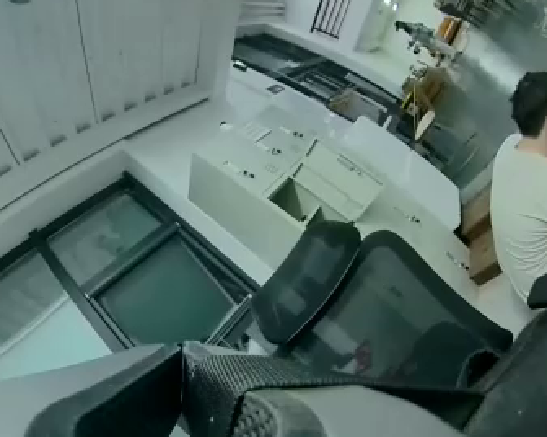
Taking depth into account, the thin black strap at (363,384) and point (85,242) are 2.01 m apart.
Taking depth into account, point (370,201) and point (222,20) are 1.94 m apart.
Taking depth into account, point (245,287) and point (240,111) are 1.75 m apart.
